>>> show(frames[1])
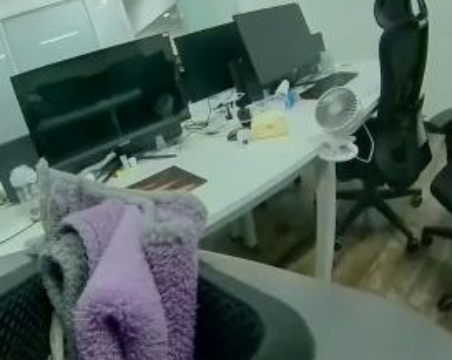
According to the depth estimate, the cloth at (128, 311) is 0.065 m from the camera.
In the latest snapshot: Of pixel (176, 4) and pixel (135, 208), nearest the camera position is pixel (135, 208).
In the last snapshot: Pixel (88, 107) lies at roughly 0.748 m from the camera.
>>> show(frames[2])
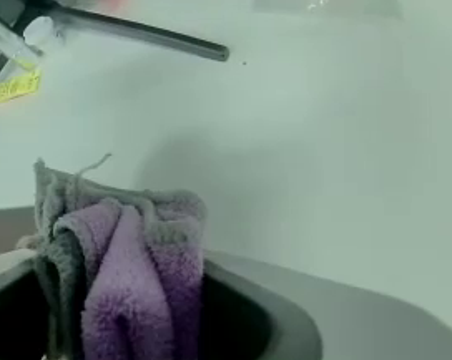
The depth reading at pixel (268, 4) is 0.150 m.
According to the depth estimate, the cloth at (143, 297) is 0.072 m from the camera.
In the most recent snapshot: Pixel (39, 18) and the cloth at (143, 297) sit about 0.241 m from each other.
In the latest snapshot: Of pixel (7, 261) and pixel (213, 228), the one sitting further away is pixel (213, 228).
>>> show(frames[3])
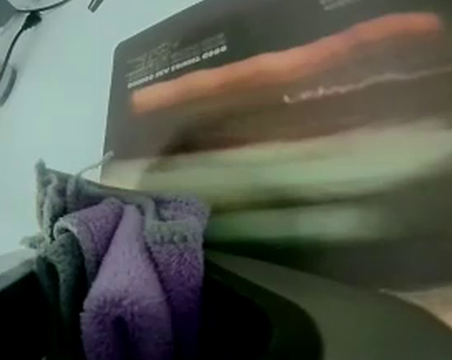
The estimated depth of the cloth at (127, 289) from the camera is 0.072 m.
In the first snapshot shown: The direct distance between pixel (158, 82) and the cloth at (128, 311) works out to 0.959 m.
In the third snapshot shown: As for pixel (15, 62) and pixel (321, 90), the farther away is pixel (15, 62).
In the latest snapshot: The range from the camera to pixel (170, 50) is 0.142 m.
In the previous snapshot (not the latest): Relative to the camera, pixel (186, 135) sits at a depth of 0.138 m.
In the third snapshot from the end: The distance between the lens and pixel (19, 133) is 2.435 m.
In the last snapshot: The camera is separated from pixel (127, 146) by 0.142 m.
